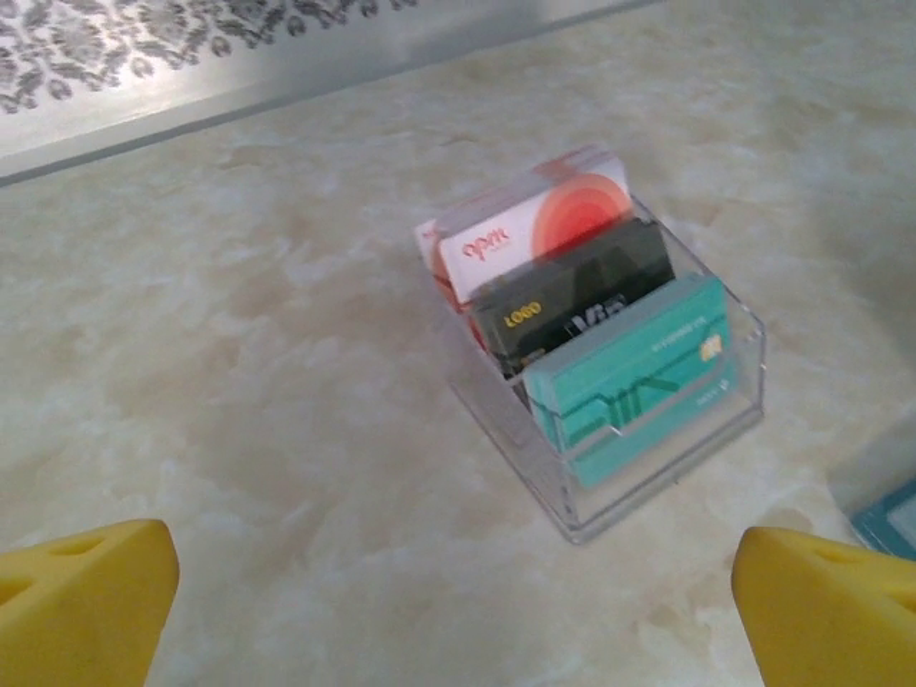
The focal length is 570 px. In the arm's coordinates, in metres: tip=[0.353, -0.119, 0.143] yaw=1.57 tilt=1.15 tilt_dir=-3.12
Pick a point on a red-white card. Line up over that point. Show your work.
Red-white card: pixel (533, 236)
Going straight down, the gripper lands at: (475, 686)
Offset right in the picture ~ 0.029 m
Offset up in the picture ~ 0.147 m
Picture right, in the arm's axes = (cos(yaw), sin(yaw)) = (cos(1.57), sin(1.57)) = (0.001, 1.000)
Picture up, in the arm's axes = (-sin(yaw), cos(yaw)) = (-1.000, 0.001)
Move = offset right * picture right + offset up * picture up = 0.029 * (0.001, 1.000) + 0.147 * (-1.000, 0.001) = (-0.147, 0.029) m
New position = tip + move = (0.353, -0.119) + (-0.147, 0.029) = (0.206, -0.090) m
Length of the move = sqrt((-0.147)**2 + 0.029**2) = 0.150 m
Already lined up (within 0.02 m)? 0.150 >= 0.02, so no
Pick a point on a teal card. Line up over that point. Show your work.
Teal card: pixel (644, 375)
Going straight down, the gripper lands at: (475, 686)
Offset right in the picture ~ 0.068 m
Offset up in the picture ~ 0.095 m
Picture right, in the arm's axes = (cos(yaw), sin(yaw)) = (cos(1.57), sin(1.57)) = (0.001, 1.000)
Picture up, in the arm's axes = (-sin(yaw), cos(yaw)) = (-1.000, 0.001)
Move = offset right * picture right + offset up * picture up = 0.068 * (0.001, 1.000) + 0.095 * (-1.000, 0.001) = (-0.095, 0.068) m
New position = tip + move = (0.353, -0.119) + (-0.095, 0.068) = (0.258, -0.051) m
Length of the move = sqrt((-0.095)**2 + 0.068**2) = 0.117 m
Already lined up (within 0.02 m)? 0.117 >= 0.02, so no
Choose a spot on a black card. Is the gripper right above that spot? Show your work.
Black card: pixel (573, 304)
Going straight down, the gripper lands at: (475, 686)
Offset right in the picture ~ 0.043 m
Offset up in the picture ~ 0.123 m
Picture right, in the arm's axes = (cos(yaw), sin(yaw)) = (cos(1.57), sin(1.57)) = (0.001, 1.000)
Picture up, in the arm's axes = (-sin(yaw), cos(yaw)) = (-1.000, 0.001)
Move = offset right * picture right + offset up * picture up = 0.043 * (0.001, 1.000) + 0.123 * (-1.000, 0.001) = (-0.123, 0.043) m
New position = tip + move = (0.353, -0.119) + (-0.123, 0.043) = (0.230, -0.076) m
Length of the move = sqrt((-0.123)**2 + 0.043**2) = 0.130 m
Lined up (within 0.02 m)? 0.130 >= 0.02, so no
